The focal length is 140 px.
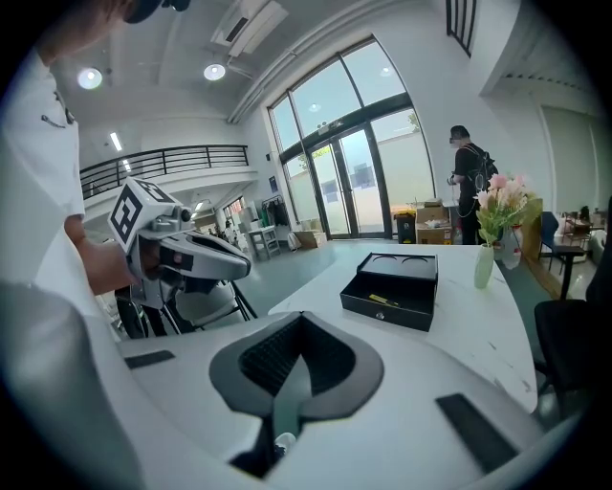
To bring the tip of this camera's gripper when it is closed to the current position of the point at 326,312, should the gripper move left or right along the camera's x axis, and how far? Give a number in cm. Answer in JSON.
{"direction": "right", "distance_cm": 7.2}

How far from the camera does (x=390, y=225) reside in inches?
108.45

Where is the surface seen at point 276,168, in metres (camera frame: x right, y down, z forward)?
(-0.803, -2.075, 3.852)

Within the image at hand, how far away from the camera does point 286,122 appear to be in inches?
134.24

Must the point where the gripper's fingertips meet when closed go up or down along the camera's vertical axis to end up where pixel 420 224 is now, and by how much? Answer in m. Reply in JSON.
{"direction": "up", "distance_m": 0.303}

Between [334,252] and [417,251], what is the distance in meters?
2.44

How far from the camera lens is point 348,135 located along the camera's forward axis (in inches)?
104.51

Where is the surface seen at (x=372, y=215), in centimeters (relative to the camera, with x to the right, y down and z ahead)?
(150.0, -56.0, 299.6)

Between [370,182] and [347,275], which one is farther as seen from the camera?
[370,182]

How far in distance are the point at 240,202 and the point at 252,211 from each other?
138.3 centimetres

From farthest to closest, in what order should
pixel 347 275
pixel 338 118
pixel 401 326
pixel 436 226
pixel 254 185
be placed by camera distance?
1. pixel 254 185
2. pixel 338 118
3. pixel 436 226
4. pixel 347 275
5. pixel 401 326

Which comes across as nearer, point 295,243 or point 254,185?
point 295,243

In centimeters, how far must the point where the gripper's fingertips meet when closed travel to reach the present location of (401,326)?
32.3

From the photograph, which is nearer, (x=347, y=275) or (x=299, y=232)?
(x=347, y=275)

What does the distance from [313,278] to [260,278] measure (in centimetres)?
105.2

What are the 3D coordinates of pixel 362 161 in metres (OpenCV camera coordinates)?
(1.230, -1.689, 2.703)

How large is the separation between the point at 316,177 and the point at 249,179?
2.22 metres

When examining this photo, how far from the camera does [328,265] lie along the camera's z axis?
2.48 metres

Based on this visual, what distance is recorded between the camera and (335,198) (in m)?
3.42

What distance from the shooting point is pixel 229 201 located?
229.20 inches

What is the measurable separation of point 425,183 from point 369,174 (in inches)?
43.67

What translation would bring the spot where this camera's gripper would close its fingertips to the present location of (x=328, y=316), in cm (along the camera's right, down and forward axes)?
(7.5, 16.3, 27.6)

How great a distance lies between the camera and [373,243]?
2.88m

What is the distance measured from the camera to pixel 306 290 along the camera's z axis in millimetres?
543

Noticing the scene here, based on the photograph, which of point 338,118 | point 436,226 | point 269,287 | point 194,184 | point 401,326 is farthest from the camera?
point 194,184

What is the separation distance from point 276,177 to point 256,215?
1.47m

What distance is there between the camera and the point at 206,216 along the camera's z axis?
5372 millimetres
